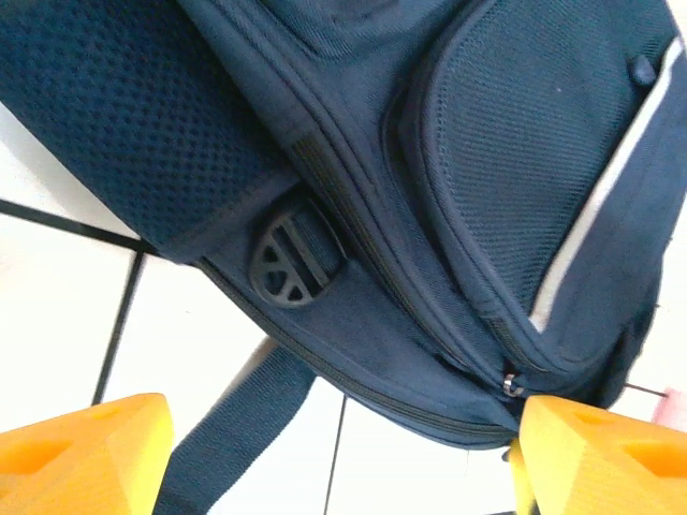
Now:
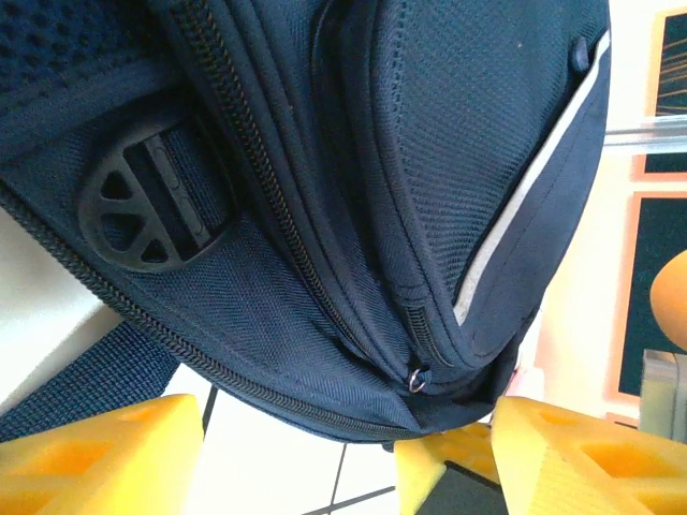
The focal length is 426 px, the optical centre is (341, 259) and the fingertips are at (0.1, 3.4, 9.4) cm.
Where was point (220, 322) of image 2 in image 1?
[341, 340]
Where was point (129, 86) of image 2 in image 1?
[271, 192]
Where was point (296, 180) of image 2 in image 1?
[383, 234]
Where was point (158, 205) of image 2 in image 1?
[294, 263]
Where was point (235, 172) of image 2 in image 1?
[341, 234]
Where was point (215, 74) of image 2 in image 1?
[321, 178]
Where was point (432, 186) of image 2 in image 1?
[490, 220]
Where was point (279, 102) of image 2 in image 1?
[363, 184]
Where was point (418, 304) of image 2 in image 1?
[495, 315]
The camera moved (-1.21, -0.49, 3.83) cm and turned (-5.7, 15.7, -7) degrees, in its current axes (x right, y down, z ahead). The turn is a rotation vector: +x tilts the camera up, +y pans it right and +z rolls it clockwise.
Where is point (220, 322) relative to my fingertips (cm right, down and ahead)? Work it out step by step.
Same point in image 1: (341, 340)
Lens distortion: small
Without the rotation = (341, 340) rotated by (5.7, -15.7, 7) degrees = (215, 291)
Parallax in y = 291 - 322 = -31 px
Pixels from centre = 291 - 259 = 32 px
Depth = (focal length * move down - pixels from centre * move ahead) / parallax = (426 * (-0.49) - 32 * 3.83) / (-31) = (-208.74 - 122.56) / (-31) = -331.3 / (-31) = 10.7 cm
Right of the camera = (x - centre x) * depth / focal length = (220 - 341) * 10.7 / 426 = -3.0 cm
Down from the camera = (y - centre y) * depth / focal length = (322 - 259) * 10.7 / 426 = 1.6 cm
From the fingertips = (right, down, depth) - fingertips = (-3.0, 1.6, 10.7) - (0.1, 3.4, 9.4) = (-3.1, -1.8, 1.3) cm
Between the fingers? no
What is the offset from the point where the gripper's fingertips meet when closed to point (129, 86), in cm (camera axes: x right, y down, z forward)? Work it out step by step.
Same point in image 1: (271, 192)
Lens distortion: small
Without the rotation = (271, 192) rotated by (5.7, -15.7, 7) degrees = (152, 123)
Parallax in y = 123 - 86 = 37 px
Pixels from centre = 123 - 259 = -136 px
Depth = (focal length * move down - pixels from centre * move ahead) / parallax = (426 * (-0.49) - (-136) * 3.83) / 37 = (-208.74 - (-520.88)) / 37 = 312.14 / 37 = 8.4 cm
Right of the camera = (x - centre x) * depth / focal length = (129 - 341) * 8.4 / 426 = -4.2 cm
Down from the camera = (y - centre y) * depth / focal length = (86 - 259) * 8.4 / 426 = -3.4 cm
From the fingertips = (right, down, depth) - fingertips = (-4.2, -3.4, 8.4) - (0.1, 3.4, 9.4) = (-4.3, -6.8, -1.0) cm
Between the fingers? no
